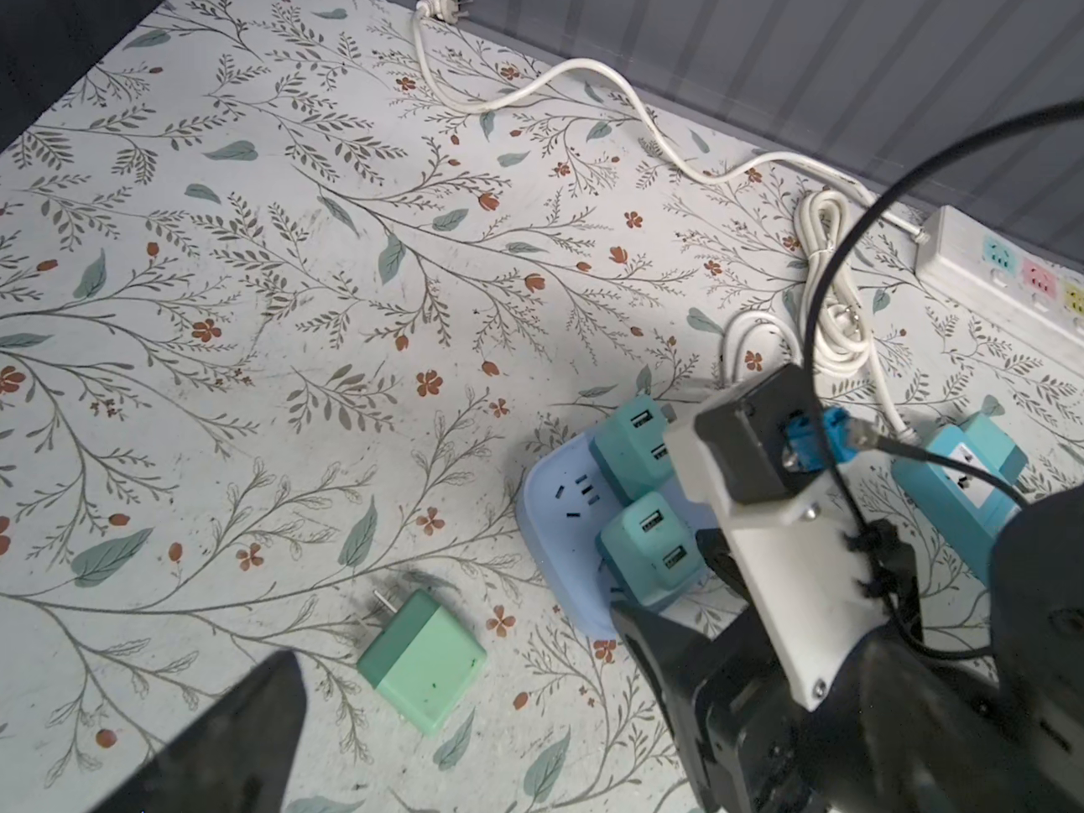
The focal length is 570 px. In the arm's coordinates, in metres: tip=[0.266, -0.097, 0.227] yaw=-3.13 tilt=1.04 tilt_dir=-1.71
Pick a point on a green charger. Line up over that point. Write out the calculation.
Green charger: pixel (423, 660)
Spot straight below the gripper: (462, 719)
Gap right in the picture ≈ -0.023 m
Gap up in the picture ≈ 0.021 m
Picture right, in the arm's axes = (cos(yaw), sin(yaw)) = (cos(-3.13), sin(-3.13)) = (-1.000, -0.012)
Picture up, in the arm's axes = (-sin(yaw), cos(yaw)) = (0.012, -1.000)
Move = gap right × picture right + gap up × picture up = -0.023 × (-1.000, -0.012) + 0.021 × (0.012, -1.000) = (0.023, -0.021) m
Target = tip + move = (0.266, -0.097) + (0.023, -0.021) = (0.289, -0.118) m
Length of the move = √(0.023² + (-0.021)²) = 0.031 m
Lined up before moving (within 0.02 m)? 0.031 ≥ 0.02, so no
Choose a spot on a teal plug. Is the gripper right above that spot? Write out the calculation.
Teal plug: pixel (646, 541)
Spot straight below the gripper: (462, 719)
Gap right in the picture ≈ 0.071 m
Gap up in the picture ≈ 0.065 m
Picture right, in the arm's axes = (cos(yaw), sin(yaw)) = (cos(-3.13), sin(-3.13)) = (-1.000, -0.012)
Picture up, in the arm's axes = (-sin(yaw), cos(yaw)) = (0.012, -1.000)
Move = gap right × picture right + gap up × picture up = 0.071 × (-1.000, -0.012) + 0.065 × (0.012, -1.000) = (-0.070, -0.066) m
Target = tip + move = (0.266, -0.097) + (-0.070, -0.066) = (0.196, -0.163) m
Length of the move = √((-0.070)² + (-0.066)²) = 0.096 m
Lined up (within 0.02 m)? 0.096 ≥ 0.02, so no
